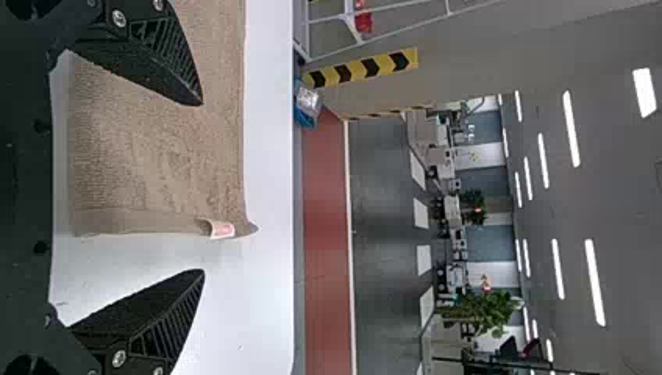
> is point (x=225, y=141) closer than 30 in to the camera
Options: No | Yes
Yes
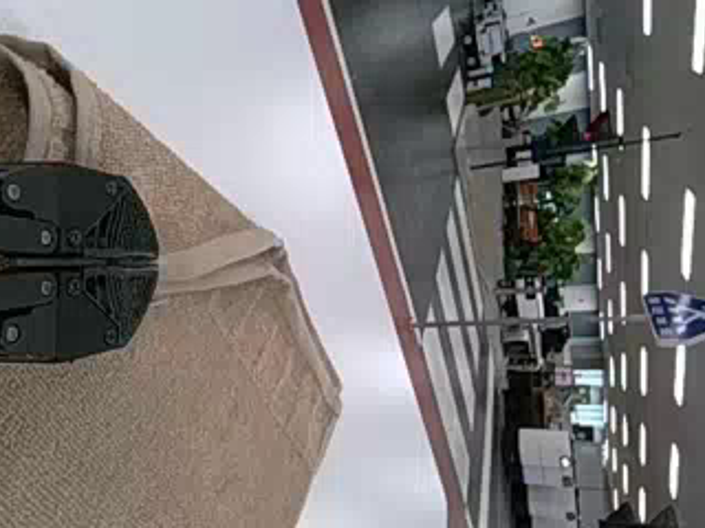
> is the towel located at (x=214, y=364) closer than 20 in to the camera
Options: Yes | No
Yes
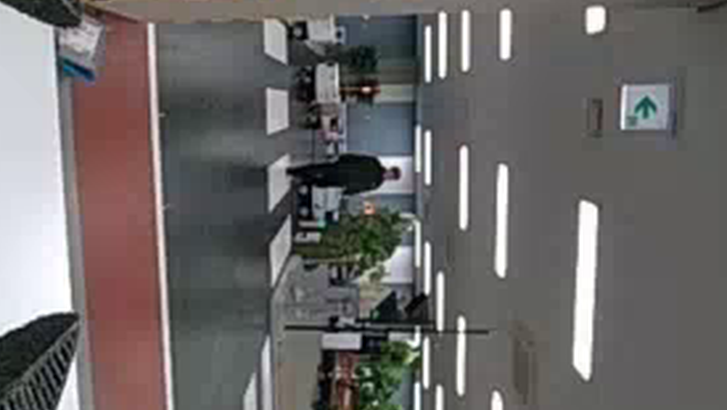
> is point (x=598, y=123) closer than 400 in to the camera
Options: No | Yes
Yes
